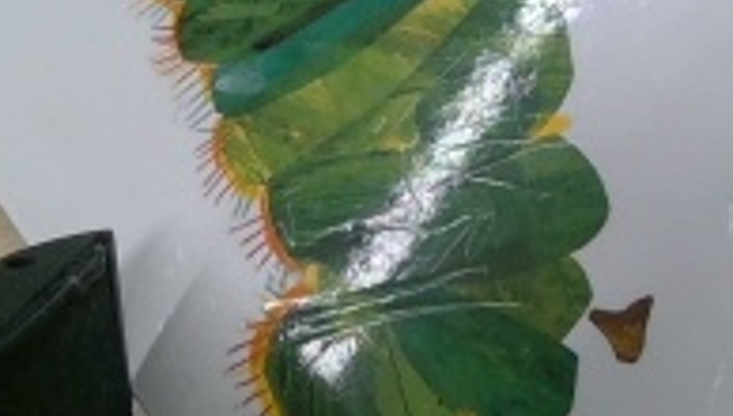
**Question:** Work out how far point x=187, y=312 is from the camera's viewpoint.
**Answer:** about 9.6cm

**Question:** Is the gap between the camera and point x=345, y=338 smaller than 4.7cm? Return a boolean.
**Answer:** false

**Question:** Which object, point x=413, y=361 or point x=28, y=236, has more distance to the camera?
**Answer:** point x=28, y=236

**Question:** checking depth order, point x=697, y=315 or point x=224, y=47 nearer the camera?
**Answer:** point x=697, y=315

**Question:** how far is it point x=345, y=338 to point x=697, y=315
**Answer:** about 3.6cm

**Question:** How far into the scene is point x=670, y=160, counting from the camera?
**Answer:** about 7.8cm

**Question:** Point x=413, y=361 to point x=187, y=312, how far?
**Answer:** about 2.8cm

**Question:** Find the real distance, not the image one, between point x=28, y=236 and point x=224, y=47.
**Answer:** about 3.6cm

